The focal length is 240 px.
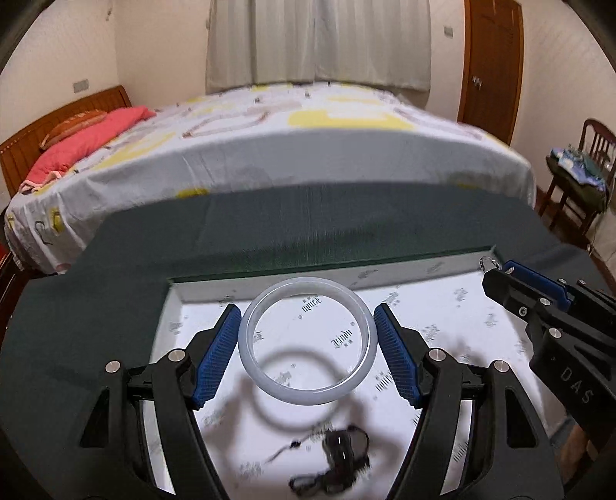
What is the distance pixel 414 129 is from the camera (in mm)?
388

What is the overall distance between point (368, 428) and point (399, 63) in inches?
76.07

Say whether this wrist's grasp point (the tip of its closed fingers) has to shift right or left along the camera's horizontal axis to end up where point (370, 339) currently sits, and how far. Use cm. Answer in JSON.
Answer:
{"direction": "right", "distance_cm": 3.0}

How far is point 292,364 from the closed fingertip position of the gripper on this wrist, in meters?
0.063

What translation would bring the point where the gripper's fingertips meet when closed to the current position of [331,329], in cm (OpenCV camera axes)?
(1.9, 3.1, 5.4)

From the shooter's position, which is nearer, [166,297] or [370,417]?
[370,417]

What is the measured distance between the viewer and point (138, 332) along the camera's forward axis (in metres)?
0.178

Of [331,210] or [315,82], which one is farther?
[315,82]

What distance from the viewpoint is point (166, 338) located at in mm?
162

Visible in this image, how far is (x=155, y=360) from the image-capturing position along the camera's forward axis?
139 millimetres

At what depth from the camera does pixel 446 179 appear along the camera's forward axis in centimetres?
40.8

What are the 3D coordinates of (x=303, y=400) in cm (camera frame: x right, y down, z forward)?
(-0.2, 6.5, 8.6)

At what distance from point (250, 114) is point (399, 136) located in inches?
16.41

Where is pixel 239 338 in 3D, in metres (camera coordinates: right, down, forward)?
(-0.033, 0.043, 0.105)

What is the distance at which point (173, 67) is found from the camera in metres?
1.210

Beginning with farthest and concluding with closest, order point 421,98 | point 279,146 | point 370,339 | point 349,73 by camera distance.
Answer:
point 421,98 → point 349,73 → point 279,146 → point 370,339

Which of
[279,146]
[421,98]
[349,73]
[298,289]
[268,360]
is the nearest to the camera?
[298,289]

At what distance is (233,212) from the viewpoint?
351 millimetres

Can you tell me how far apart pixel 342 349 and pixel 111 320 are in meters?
0.240

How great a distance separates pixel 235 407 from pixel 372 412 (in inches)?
3.82

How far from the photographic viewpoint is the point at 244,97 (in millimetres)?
973

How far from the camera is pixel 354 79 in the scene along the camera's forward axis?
133.3cm

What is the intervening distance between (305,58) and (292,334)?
171.2cm

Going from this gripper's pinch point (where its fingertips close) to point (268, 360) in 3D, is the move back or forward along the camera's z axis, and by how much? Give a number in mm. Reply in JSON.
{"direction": "forward", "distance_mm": 35}

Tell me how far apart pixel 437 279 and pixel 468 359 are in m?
0.090

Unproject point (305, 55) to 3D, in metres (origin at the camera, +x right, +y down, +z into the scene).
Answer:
(-0.020, -1.299, 1.216)
